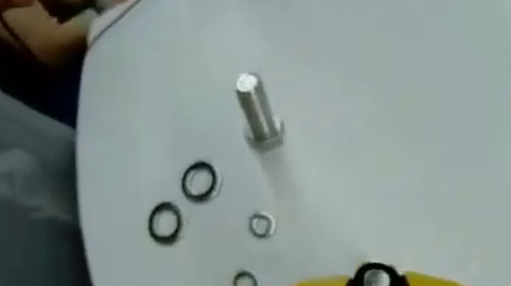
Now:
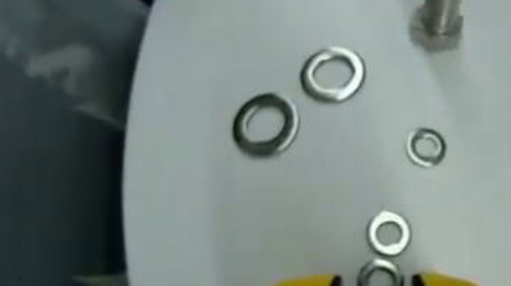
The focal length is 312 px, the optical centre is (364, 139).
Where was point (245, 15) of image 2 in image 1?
[142, 138]
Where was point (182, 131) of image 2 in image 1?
[119, 233]
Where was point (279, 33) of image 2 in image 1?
[165, 152]
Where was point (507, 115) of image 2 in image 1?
[319, 189]
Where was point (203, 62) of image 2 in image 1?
[121, 180]
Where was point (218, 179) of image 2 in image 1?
[147, 263]
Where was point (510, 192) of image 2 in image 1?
[323, 245]
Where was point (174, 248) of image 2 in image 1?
out of view
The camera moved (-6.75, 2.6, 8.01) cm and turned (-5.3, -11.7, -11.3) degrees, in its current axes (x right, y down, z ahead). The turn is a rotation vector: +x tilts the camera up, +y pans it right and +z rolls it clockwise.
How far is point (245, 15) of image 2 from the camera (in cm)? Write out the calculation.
In image 1: (142, 138)
Lens distortion: too large to triangulate
Depth by eye: about 19.5 cm
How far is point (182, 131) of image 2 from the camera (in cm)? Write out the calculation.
In image 1: (119, 233)
Lens distortion: too large to triangulate
Depth by eye: about 15.7 cm
